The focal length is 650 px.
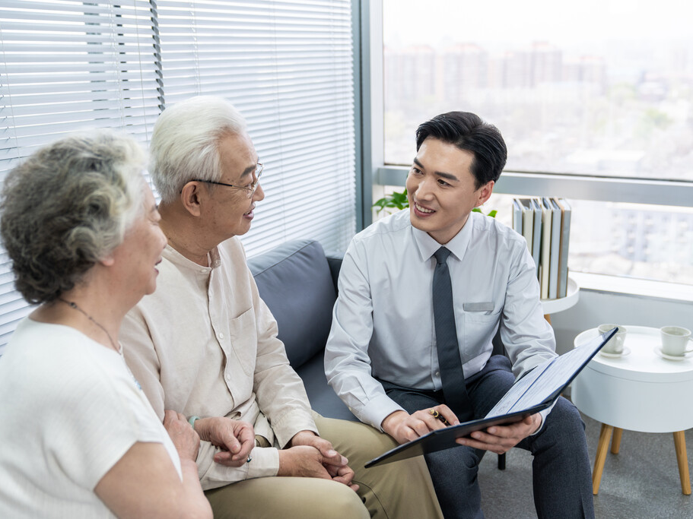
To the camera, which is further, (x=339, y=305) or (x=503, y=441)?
(x=339, y=305)

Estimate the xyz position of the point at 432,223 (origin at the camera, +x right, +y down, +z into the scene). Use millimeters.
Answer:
(251, -104, 1883)

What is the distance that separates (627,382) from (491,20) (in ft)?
6.04

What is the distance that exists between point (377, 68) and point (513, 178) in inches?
37.7

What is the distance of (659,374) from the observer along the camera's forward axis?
212 cm

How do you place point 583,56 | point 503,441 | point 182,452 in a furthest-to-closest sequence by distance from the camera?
1. point 583,56
2. point 503,441
3. point 182,452

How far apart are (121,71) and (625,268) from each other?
2369 millimetres

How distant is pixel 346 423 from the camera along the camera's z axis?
1750 mm

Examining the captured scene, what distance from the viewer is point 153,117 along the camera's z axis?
2199 mm

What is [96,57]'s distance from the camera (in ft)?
6.44

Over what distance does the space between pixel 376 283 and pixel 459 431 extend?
655mm

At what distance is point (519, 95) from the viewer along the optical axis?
10.3 feet

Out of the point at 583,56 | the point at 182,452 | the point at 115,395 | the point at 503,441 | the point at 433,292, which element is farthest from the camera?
the point at 583,56

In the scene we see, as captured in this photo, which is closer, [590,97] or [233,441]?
[233,441]

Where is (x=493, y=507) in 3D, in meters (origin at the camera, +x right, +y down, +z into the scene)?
(0.51, 0.86, 2.23)

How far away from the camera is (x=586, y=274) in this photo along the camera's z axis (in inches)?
124

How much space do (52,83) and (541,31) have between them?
217cm

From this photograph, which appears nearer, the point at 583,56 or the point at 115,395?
the point at 115,395

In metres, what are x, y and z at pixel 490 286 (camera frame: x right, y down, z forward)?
(0.44, 0.08, 1.98)

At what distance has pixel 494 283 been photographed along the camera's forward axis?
78.2 inches

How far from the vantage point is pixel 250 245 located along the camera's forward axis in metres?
2.72

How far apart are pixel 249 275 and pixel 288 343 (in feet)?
1.85

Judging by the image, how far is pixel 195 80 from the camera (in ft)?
7.78
